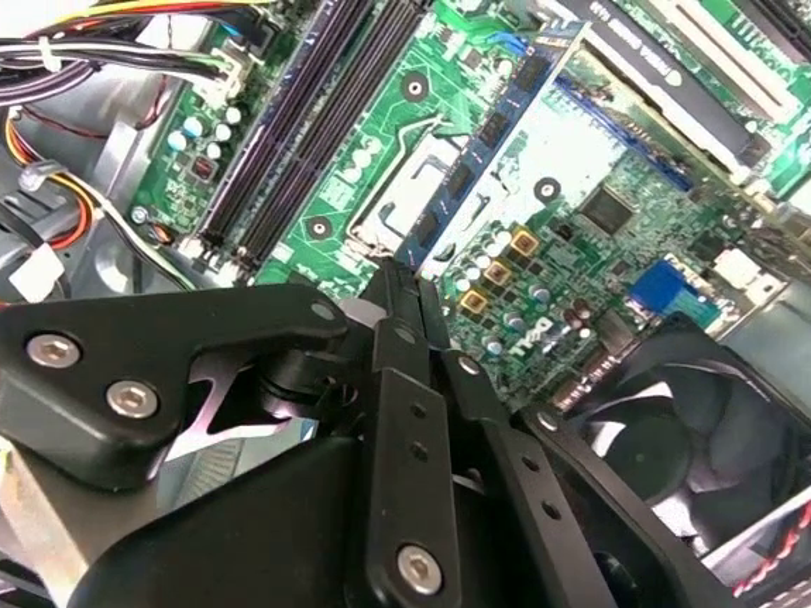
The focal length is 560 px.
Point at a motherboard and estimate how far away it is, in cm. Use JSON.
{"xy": [587, 165], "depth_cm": 24.7}
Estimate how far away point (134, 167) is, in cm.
26.0
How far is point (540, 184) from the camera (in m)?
0.25
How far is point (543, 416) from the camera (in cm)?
12.6
